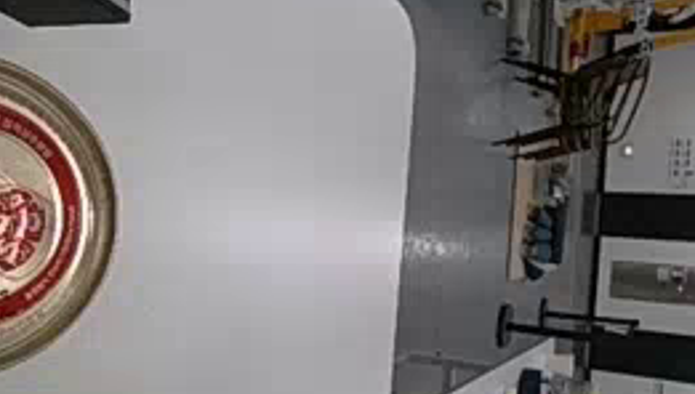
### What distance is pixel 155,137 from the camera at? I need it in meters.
0.243 meters

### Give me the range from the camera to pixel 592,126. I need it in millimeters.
3349 millimeters

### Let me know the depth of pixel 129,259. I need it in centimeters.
23.0 centimeters

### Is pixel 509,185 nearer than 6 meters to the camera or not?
Yes

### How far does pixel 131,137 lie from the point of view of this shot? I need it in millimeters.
234 millimeters

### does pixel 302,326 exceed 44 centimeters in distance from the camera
No

